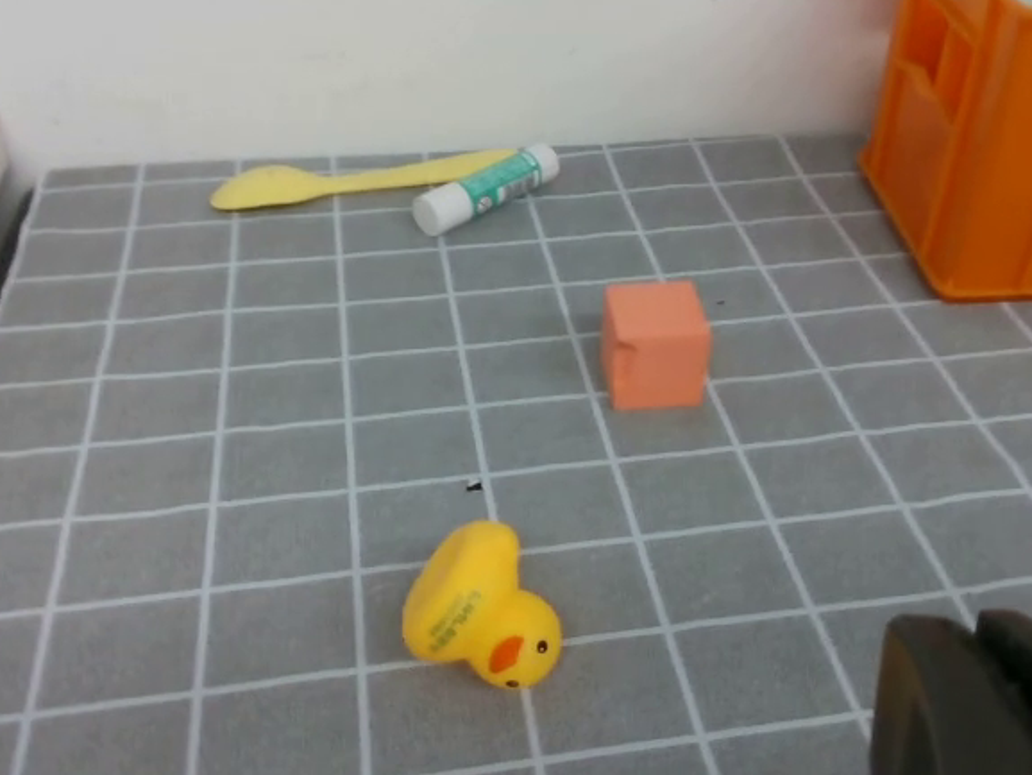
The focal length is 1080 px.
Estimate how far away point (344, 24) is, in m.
0.552
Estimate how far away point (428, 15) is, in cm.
55.3
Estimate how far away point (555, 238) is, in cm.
53.5
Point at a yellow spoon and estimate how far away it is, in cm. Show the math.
Location: (278, 183)
Edge pixels: (215, 192), (496, 162)
Apparent size = √((496 − 215)² + (192 − 162)²) = 283 px
Physical size ≈ 14.6 cm
Depth = focal length × physical size ÷ apparent size = 1080 × 14.6 ÷ 283 = 55.7 cm
